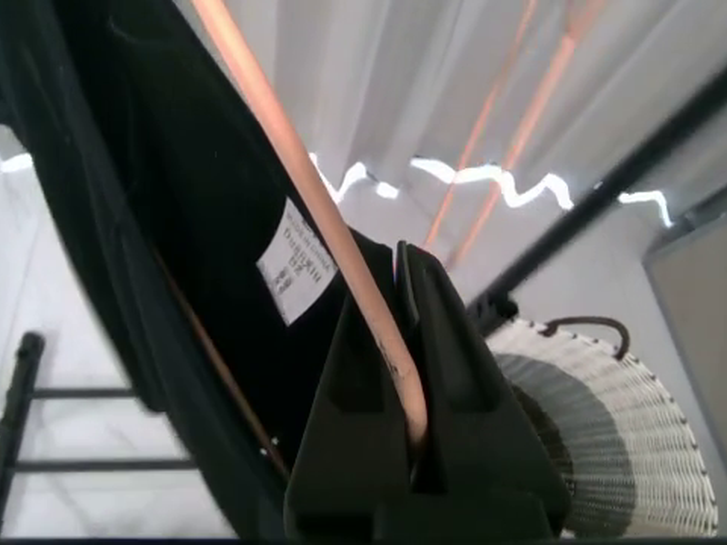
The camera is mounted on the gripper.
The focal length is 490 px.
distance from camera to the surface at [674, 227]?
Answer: 1.63 meters
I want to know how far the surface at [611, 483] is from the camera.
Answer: 0.96 meters
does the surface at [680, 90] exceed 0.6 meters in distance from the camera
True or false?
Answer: True
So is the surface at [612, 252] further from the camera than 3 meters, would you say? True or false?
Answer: False
